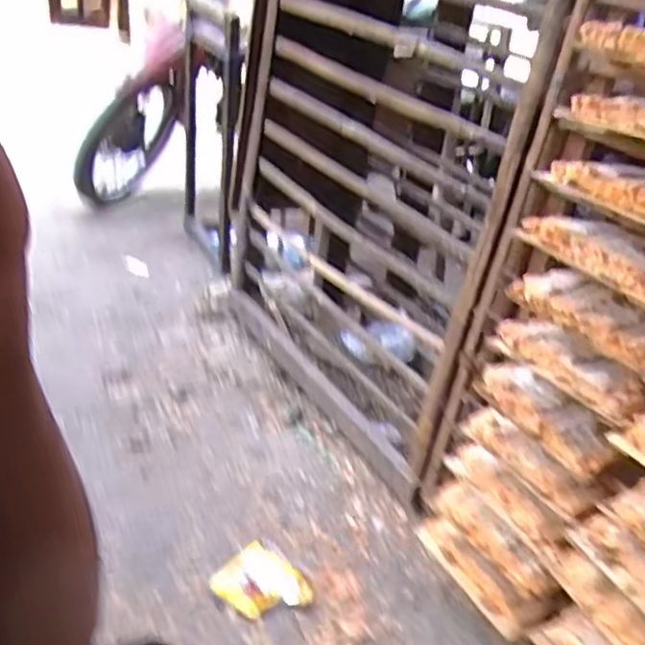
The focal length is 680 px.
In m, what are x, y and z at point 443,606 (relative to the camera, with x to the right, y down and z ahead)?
(0.206, 0.482, 1.155)

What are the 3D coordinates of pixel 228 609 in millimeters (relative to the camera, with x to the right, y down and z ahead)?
(-148, 453, 1073)

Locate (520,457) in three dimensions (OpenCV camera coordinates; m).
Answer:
(0.298, 0.202, 1.019)

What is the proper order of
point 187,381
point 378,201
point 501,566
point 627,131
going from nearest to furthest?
point 627,131, point 501,566, point 187,381, point 378,201

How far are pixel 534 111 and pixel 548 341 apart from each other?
1.101 ft

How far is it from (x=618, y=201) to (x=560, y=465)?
1.231 feet

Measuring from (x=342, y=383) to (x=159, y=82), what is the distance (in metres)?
1.25

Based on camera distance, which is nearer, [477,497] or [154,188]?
[477,497]

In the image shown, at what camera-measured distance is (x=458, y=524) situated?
3.725ft

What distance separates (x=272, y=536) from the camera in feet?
4.02

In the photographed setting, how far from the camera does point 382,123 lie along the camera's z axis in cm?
172.8

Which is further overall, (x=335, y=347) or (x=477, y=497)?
(x=335, y=347)

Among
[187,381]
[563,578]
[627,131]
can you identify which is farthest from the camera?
[187,381]

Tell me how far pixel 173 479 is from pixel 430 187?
103.6 centimetres

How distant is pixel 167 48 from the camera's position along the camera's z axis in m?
2.20

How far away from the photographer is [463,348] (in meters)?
1.16

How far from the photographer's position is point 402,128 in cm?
175.1

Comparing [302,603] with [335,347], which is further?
[335,347]

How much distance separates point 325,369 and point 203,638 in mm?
840

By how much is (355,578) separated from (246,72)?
1.28 meters

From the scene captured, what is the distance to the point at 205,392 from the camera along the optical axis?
5.319ft

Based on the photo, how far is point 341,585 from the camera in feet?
3.79

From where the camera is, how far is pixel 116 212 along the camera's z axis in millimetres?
2464
